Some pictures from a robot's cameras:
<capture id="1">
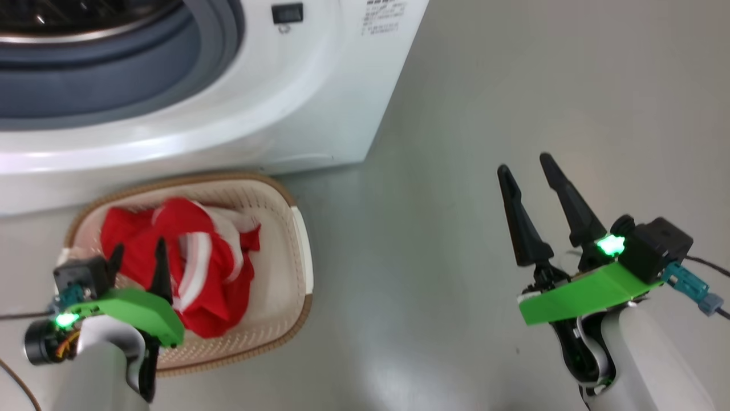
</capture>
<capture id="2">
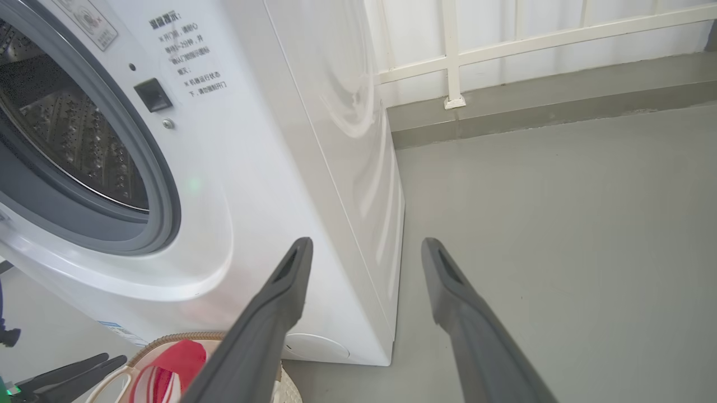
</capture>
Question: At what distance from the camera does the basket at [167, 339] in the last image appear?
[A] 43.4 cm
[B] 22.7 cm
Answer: [A]

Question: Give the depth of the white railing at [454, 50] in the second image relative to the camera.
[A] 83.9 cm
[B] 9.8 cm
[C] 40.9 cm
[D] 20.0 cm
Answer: [A]

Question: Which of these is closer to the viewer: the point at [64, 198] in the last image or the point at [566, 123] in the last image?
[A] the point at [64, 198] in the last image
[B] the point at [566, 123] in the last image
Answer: [A]

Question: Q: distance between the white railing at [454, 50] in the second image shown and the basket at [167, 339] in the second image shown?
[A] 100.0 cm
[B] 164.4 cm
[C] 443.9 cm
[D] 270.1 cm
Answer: [A]

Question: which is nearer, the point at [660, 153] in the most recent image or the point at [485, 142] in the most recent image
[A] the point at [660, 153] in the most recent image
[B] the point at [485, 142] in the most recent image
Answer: [A]

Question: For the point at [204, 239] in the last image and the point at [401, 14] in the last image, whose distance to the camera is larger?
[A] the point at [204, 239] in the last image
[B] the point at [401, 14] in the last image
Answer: [B]

